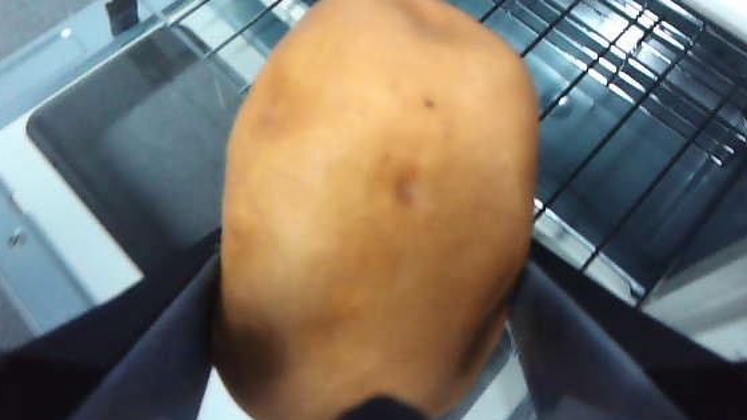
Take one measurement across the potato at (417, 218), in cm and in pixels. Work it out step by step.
Physical span ≈ 5.3 cm
Endpoints: (223, 205), (531, 226)
Apparent span = √((531 - 223)² + (226 - 205)²) = 309 px
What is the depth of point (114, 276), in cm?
25.7
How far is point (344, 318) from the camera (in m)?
0.091
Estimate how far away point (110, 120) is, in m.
0.323
